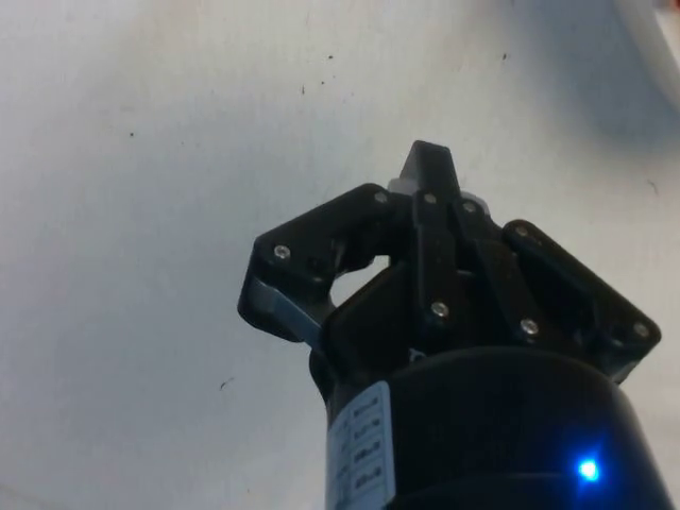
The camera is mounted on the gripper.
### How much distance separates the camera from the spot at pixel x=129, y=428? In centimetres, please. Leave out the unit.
55.9

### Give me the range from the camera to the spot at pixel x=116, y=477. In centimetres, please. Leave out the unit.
58.8

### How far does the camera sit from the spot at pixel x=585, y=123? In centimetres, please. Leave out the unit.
42.4

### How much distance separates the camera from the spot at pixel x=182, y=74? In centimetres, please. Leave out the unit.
41.1

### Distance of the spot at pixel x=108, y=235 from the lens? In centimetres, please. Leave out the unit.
46.7

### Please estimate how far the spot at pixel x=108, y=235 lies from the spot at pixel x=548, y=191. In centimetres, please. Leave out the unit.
31.2

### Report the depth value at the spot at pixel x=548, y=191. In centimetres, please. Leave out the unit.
44.8

